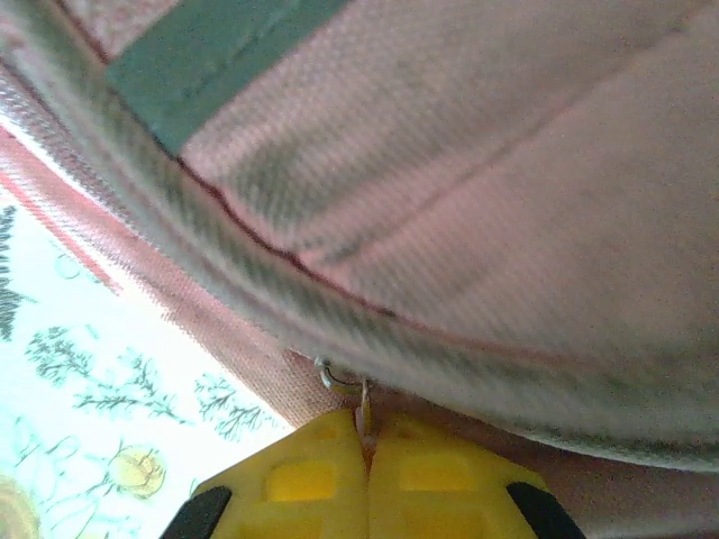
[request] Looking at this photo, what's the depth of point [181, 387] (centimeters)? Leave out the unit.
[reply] 12.7
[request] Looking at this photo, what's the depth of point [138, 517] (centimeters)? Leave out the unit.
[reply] 13.0
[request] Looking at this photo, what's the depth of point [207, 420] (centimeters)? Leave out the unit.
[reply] 12.6
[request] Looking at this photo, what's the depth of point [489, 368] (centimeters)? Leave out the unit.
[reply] 8.5
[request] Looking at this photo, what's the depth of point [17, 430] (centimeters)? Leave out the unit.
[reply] 13.7
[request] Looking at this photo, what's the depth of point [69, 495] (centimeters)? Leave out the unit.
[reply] 13.4
